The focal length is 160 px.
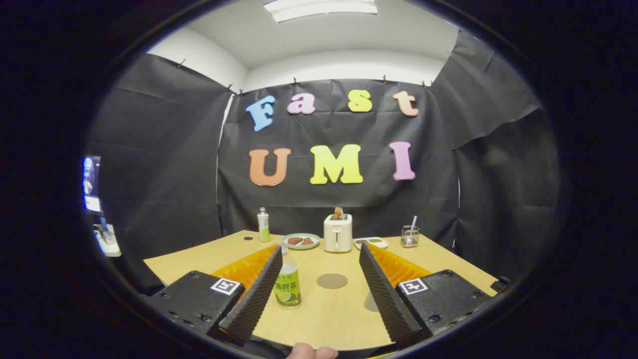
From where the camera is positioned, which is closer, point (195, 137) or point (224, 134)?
point (195, 137)

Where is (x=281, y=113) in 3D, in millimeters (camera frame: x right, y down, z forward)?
(-316, -595, 1069)

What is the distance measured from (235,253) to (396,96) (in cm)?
150.8

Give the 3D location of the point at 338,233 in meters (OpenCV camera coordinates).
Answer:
(0.062, 0.246, 0.645)

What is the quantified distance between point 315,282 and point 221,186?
0.963m

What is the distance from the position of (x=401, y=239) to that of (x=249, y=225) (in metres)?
0.940

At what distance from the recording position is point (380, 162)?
975 mm

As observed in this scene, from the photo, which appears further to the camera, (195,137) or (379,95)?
(379,95)

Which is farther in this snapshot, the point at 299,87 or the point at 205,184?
the point at 299,87

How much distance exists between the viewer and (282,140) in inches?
41.22

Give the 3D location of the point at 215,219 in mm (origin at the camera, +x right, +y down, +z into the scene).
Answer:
(-747, 292, 897)

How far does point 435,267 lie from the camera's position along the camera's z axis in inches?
14.50

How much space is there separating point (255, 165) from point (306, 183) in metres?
0.385

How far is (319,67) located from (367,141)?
3.299 feet

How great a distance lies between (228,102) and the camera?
3.240 feet

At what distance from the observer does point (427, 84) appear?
3.086ft

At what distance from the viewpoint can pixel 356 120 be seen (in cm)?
100.4

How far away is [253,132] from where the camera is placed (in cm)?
106.0

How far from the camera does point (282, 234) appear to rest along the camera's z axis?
978 mm

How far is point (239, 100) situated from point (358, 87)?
100.9cm

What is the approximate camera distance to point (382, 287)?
0.245 feet
